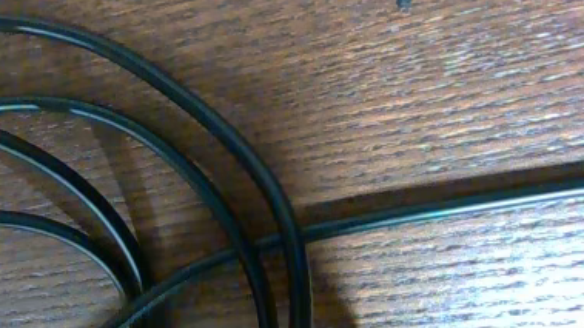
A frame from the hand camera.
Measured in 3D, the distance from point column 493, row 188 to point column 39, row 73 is 9 cm.
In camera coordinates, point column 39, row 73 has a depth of 10 cm.
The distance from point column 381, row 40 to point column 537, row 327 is 6 cm.
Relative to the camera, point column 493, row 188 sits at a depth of 9 cm.
